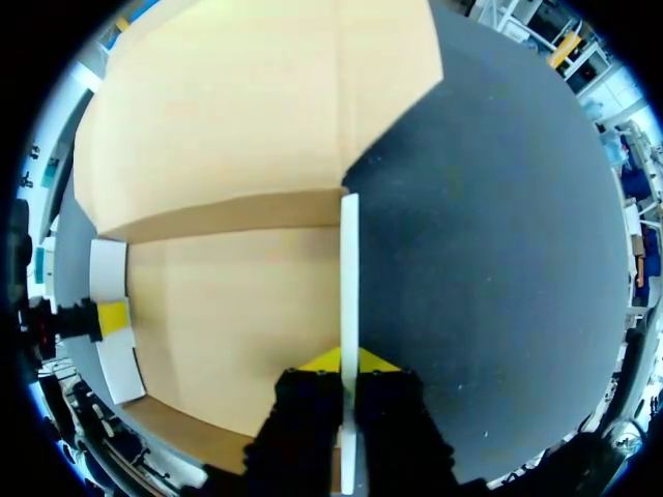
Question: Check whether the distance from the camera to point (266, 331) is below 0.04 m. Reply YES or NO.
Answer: NO

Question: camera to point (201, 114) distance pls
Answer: 0.117 m

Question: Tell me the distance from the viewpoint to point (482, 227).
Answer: 0.111 m

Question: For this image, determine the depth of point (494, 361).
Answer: 0.106 m

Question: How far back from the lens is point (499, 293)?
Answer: 0.108 m

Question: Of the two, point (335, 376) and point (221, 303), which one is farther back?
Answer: point (221, 303)

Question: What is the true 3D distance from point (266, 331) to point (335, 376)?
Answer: 0.051 m

